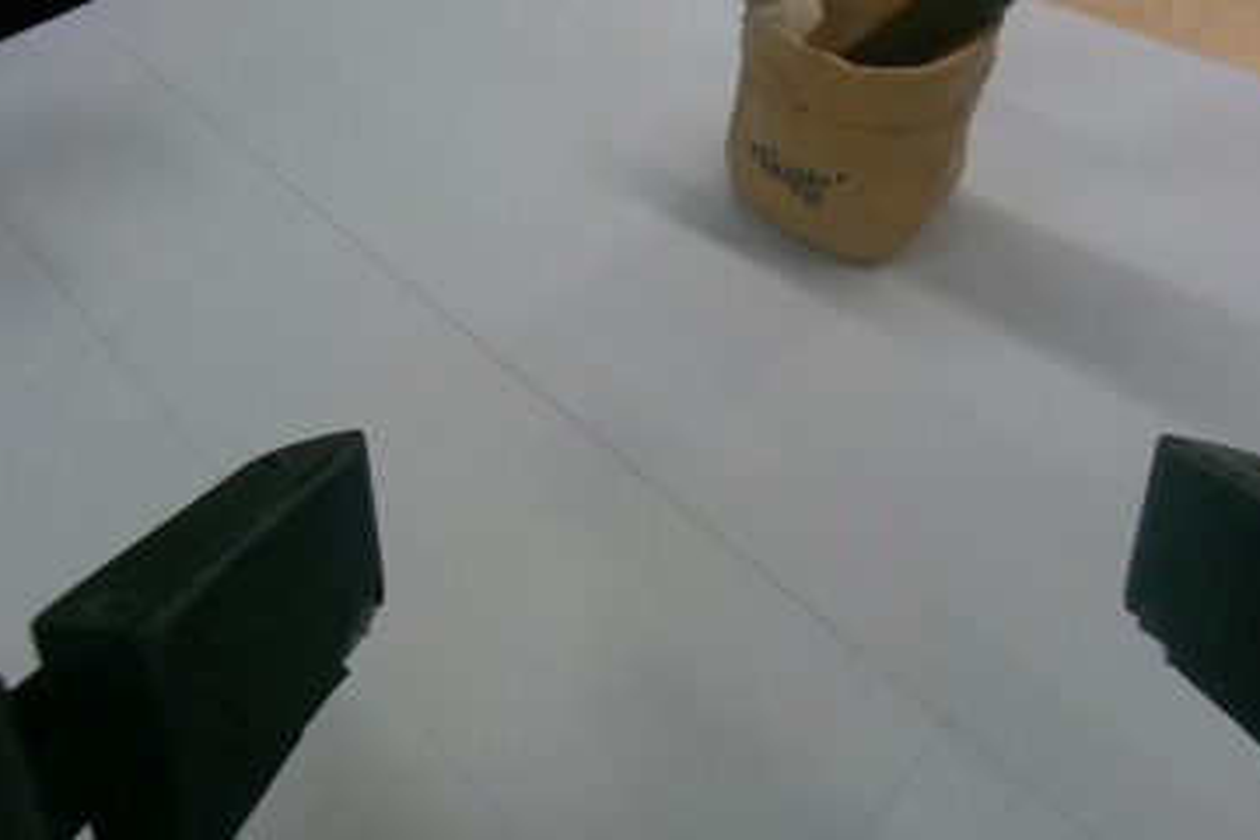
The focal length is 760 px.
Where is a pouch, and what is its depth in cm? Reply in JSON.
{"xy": [852, 148], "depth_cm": 23.2}
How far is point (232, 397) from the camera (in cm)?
26.5
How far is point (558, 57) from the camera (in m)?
0.360
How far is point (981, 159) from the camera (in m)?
0.299
